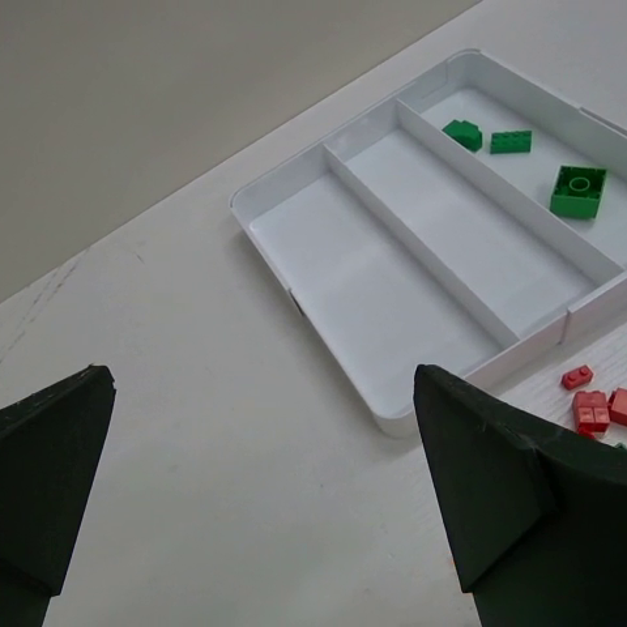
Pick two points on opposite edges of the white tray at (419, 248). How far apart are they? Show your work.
True span ≈ 26.7 cm
Opposite edges: (313, 325), (622, 129)
Span in the image = √((622 − 313)² + (325 − 129)²) = 366 px
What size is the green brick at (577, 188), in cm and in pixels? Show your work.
True span ≈ 3.8 cm
Opposite edges: (572, 217), (582, 167)
Span in the image = √((582 − 572)² + (217 − 167)²) = 51 px
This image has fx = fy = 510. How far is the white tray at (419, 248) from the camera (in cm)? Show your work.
Depth = focal length × true span ÷ span in the image = 510 × 26.7 ÷ 366 = 37.2 cm
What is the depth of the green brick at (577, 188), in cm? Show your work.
Depth = focal length × true span ÷ span in the image = 510 × 3.8 ÷ 51 = 38.0 cm
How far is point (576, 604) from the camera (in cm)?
7.2
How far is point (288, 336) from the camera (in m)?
0.415
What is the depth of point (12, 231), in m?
0.511
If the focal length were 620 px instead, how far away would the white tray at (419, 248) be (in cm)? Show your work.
Depth = focal length × true span ÷ span in the image = 620 × 26.7 ÷ 366 = 45.2 cm
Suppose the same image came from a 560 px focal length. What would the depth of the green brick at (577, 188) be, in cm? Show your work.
Depth = focal length × true span ÷ span in the image = 560 × 3.8 ÷ 51 = 41.7 cm
